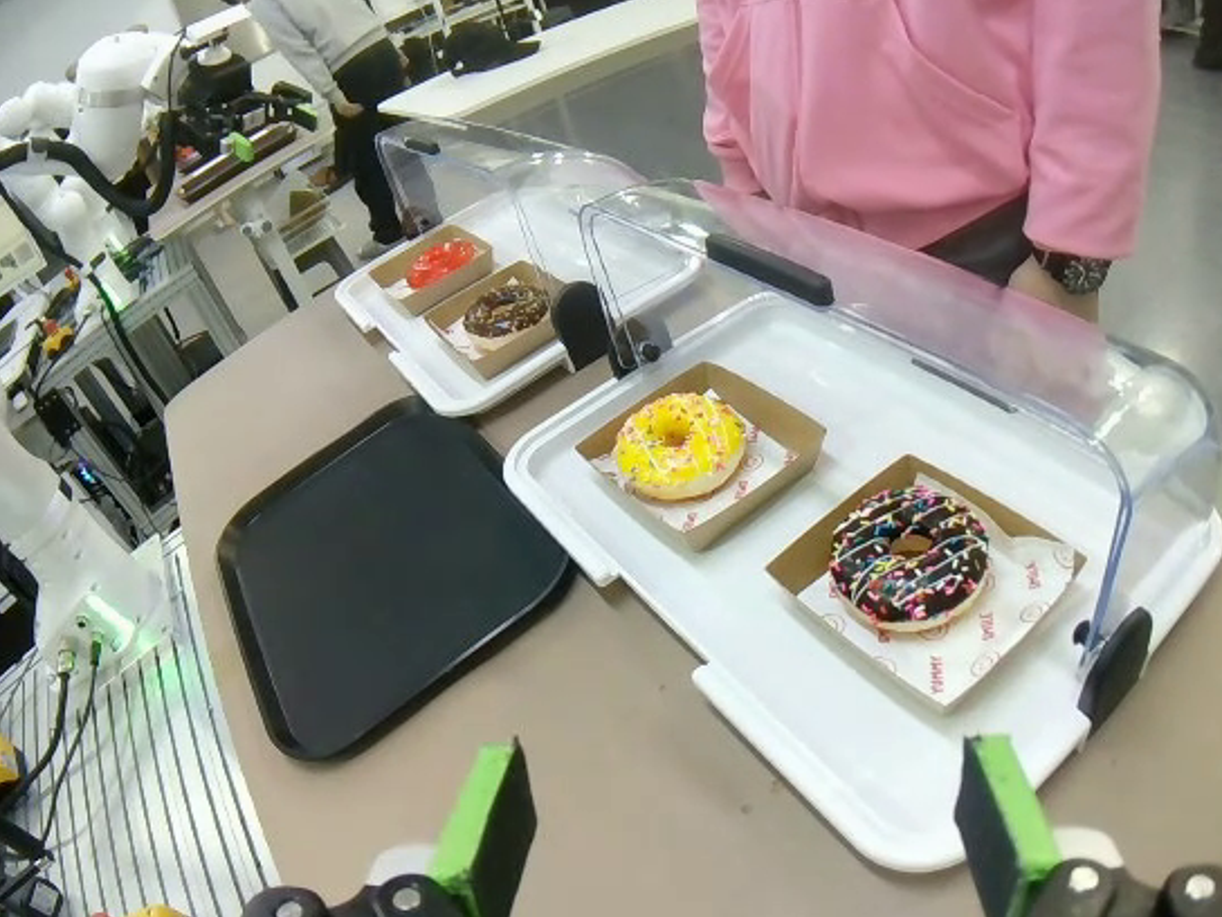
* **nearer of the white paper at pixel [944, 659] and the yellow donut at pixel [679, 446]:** white paper
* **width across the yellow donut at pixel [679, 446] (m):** 0.092
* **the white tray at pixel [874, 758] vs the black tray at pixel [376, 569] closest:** white tray
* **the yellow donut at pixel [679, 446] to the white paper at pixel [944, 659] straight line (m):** 0.240
